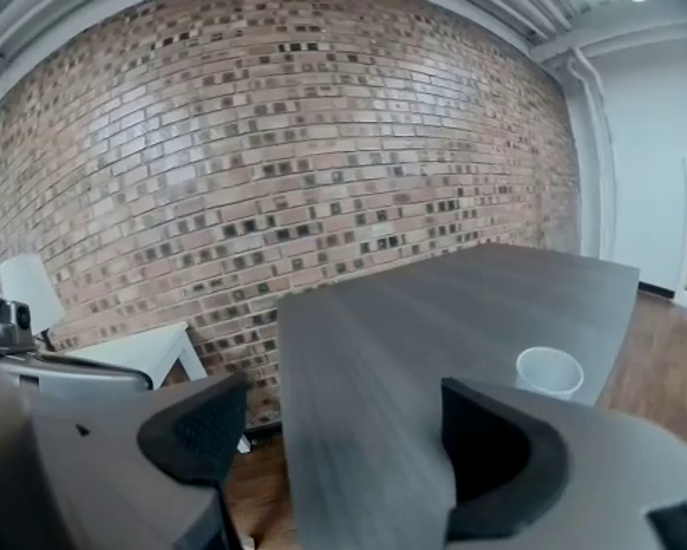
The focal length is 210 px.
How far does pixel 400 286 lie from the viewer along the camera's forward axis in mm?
694

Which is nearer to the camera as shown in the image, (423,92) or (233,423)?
(233,423)

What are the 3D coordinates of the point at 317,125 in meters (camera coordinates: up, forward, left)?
(0.581, 0.707, 0.099)

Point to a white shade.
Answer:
(25, 291)

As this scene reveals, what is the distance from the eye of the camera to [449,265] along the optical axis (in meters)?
0.81

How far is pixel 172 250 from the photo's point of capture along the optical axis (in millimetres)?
646

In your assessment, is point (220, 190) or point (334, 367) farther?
point (220, 190)

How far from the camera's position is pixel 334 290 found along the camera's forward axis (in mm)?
784

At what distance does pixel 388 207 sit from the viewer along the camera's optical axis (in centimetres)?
86.3

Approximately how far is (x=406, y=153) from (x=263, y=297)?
0.87 meters

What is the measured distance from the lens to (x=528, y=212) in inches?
46.71

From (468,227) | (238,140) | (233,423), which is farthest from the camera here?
(468,227)

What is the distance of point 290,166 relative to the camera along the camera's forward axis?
28.16 inches

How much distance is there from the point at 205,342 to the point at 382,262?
0.84 metres

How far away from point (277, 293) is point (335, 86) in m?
0.88

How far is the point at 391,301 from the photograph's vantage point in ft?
1.96

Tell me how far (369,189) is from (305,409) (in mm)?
796

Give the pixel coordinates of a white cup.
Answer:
(547, 371)

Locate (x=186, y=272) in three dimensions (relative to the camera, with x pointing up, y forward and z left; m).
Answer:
(0.012, 0.678, 0.594)
